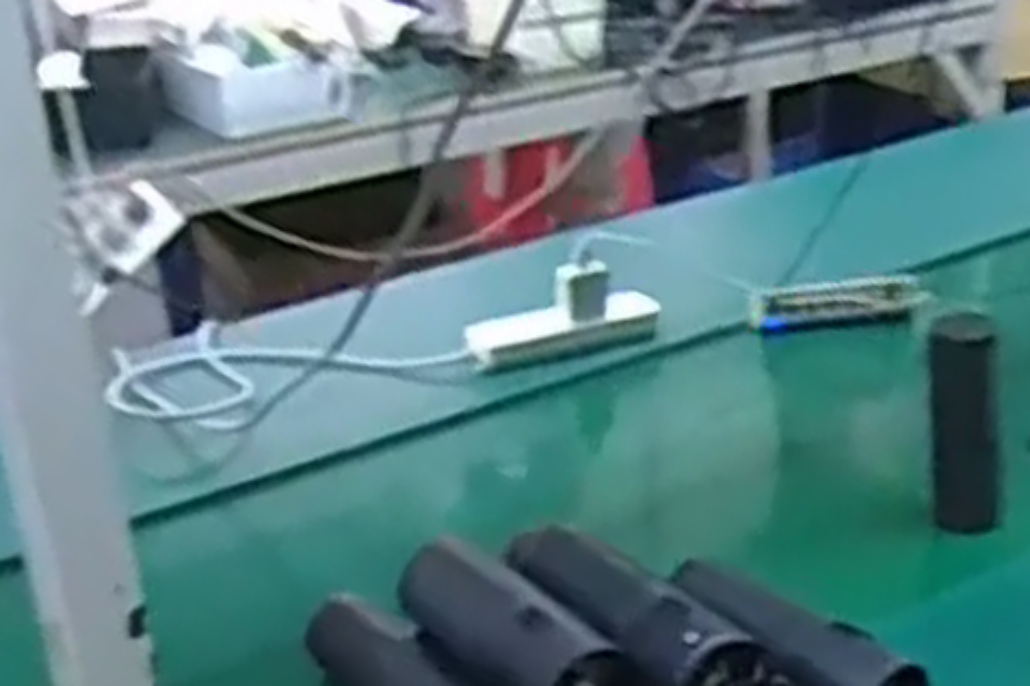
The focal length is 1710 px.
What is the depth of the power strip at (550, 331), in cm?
167.0
